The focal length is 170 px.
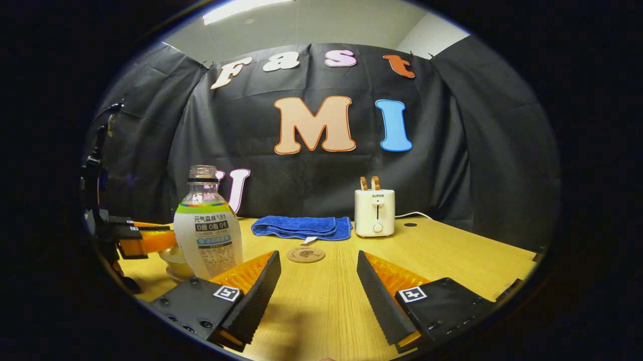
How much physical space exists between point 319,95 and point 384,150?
441 millimetres

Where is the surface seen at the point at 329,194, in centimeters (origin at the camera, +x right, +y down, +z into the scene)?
(2.8, 5.1, 71.3)

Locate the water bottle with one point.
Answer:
(207, 230)

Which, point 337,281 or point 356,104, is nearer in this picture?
point 337,281

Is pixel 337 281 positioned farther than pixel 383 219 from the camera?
No

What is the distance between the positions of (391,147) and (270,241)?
25.76 inches

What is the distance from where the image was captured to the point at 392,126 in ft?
2.154

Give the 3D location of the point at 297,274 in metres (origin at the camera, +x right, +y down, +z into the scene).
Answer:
(-0.052, 0.203, 0.272)

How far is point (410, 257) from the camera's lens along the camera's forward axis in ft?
0.990

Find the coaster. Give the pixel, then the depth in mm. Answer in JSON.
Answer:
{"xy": [305, 254], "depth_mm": 362}

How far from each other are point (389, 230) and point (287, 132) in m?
0.630

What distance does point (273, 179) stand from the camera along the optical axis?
2.333 feet

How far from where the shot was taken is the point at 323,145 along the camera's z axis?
69.4cm

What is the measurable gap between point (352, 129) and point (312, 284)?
68.0 cm

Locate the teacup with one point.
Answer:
[173,260]

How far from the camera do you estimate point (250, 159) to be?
27.70 inches

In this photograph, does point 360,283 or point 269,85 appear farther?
point 269,85

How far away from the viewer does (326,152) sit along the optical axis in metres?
0.697

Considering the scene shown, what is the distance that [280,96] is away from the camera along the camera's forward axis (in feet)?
2.263

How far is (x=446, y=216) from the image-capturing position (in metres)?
0.653
